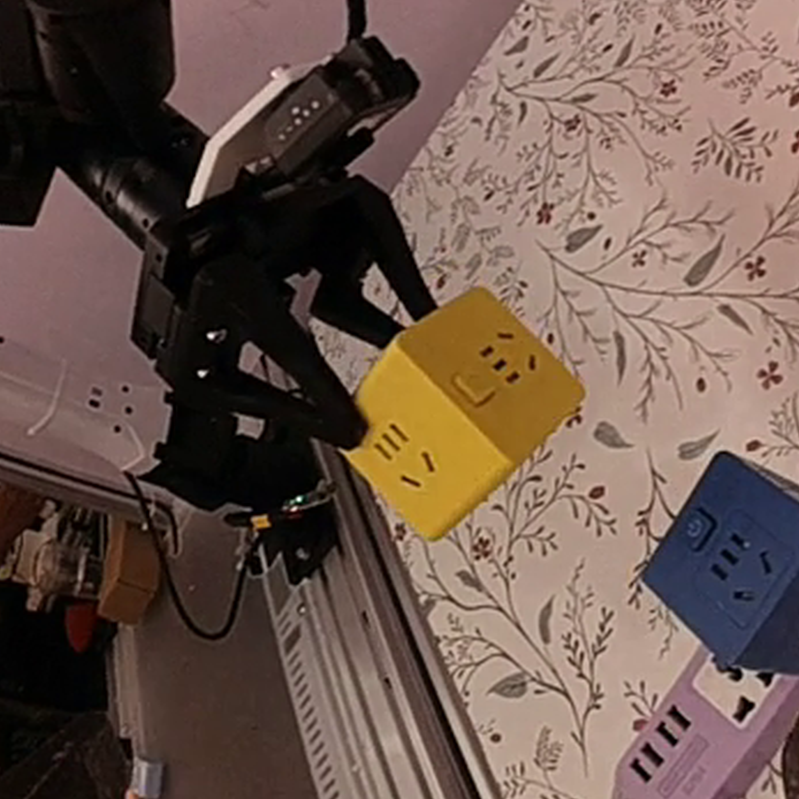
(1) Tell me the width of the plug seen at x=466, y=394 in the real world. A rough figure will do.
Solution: Around 80 mm.
